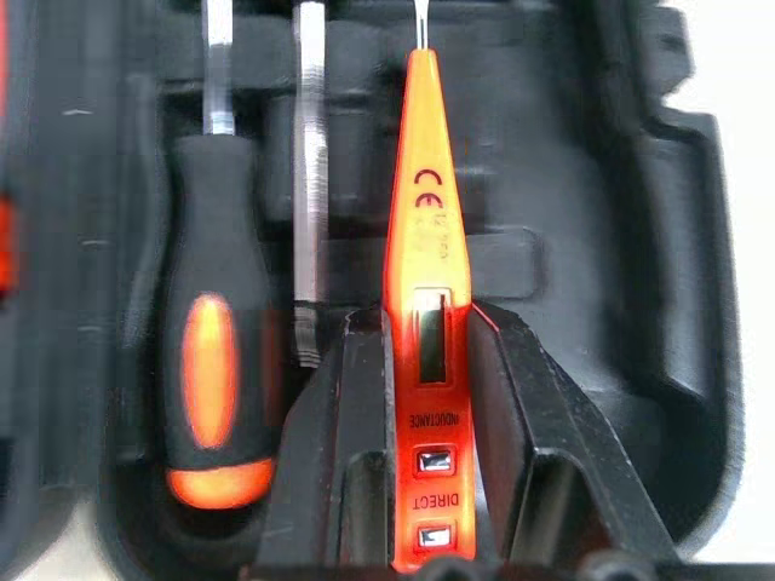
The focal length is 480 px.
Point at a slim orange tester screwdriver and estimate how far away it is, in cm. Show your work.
Pixel: (420, 254)
Opposite edges: (382, 288), (470, 286)
Size in pixels = √((470 − 382)² + (288 − 286)²) = 88 px
True size ≈ 1.7 cm
Depth = focal length × true size ÷ size in pixels = 480 × 1.7 ÷ 88 = 9.3 cm
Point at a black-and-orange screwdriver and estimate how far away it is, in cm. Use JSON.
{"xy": [212, 364], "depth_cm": 9.7}
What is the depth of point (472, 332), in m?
0.087
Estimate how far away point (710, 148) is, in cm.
11.3
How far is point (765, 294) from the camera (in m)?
0.136
